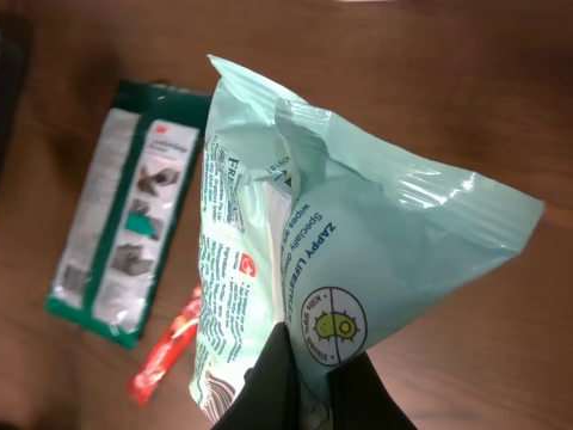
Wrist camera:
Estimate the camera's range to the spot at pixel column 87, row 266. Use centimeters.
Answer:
46.6 centimeters
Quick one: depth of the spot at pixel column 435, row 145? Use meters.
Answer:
0.369 meters
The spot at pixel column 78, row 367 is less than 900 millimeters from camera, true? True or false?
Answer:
true
